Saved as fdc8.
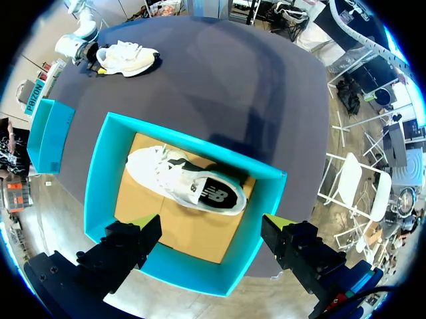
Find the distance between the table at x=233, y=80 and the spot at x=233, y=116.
Taking depth into account, the table at x=233, y=80 and the spot at x=233, y=116 are 0.13 metres apart.
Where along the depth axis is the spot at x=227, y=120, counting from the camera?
The distance from the camera to the spot at x=227, y=120 is 0.37 metres.
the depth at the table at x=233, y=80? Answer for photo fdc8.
The distance from the camera to the table at x=233, y=80 is 0.38 metres.
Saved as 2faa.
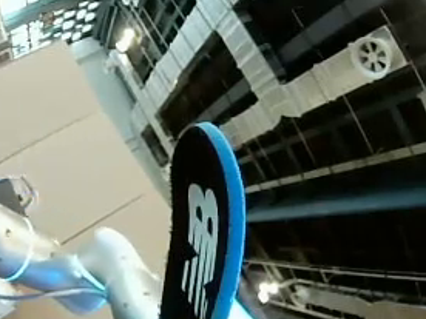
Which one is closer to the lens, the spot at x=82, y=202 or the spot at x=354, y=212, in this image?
Comparing the spot at x=82, y=202 and the spot at x=354, y=212, the smaller distance from the camera belongs to the spot at x=82, y=202.
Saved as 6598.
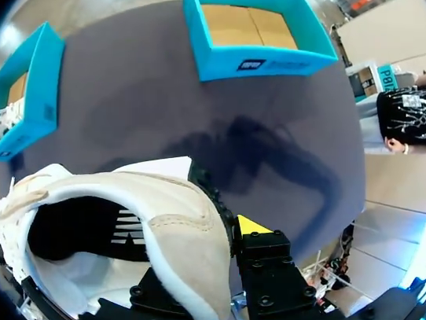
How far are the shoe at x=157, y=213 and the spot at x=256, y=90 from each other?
The actual distance between the shoe at x=157, y=213 and the spot at x=256, y=90 is close to 0.41 metres.
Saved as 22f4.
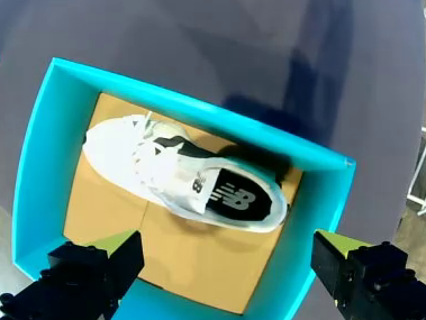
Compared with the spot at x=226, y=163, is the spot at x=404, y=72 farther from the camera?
yes
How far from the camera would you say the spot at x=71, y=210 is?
The picture puts the spot at x=71, y=210 at a depth of 0.37 metres.
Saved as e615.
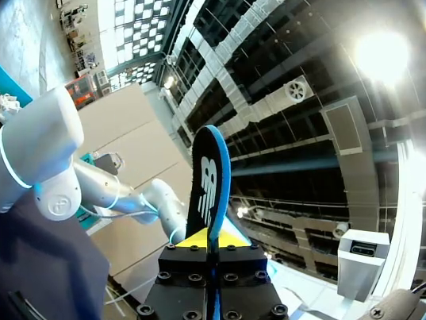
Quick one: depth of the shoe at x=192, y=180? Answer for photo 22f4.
The shoe at x=192, y=180 appears at a camera distance of 0.25 metres.
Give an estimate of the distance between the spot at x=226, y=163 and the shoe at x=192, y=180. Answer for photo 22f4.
The direct distance between the spot at x=226, y=163 and the shoe at x=192, y=180 works out to 0.04 metres.
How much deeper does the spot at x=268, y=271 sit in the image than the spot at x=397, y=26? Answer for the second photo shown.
The extra depth of the spot at x=268, y=271 over the spot at x=397, y=26 is 4.09 metres.
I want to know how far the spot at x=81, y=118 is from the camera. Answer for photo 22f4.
The spot at x=81, y=118 is at a depth of 0.34 metres.
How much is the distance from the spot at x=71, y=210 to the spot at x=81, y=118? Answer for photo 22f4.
The spot at x=81, y=118 lies at a distance from the spot at x=71, y=210 of about 0.17 metres.
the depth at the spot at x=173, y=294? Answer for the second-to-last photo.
The spot at x=173, y=294 is at a depth of 0.36 metres.
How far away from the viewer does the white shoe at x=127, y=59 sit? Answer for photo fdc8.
The white shoe at x=127, y=59 appears at a camera distance of 0.30 metres.
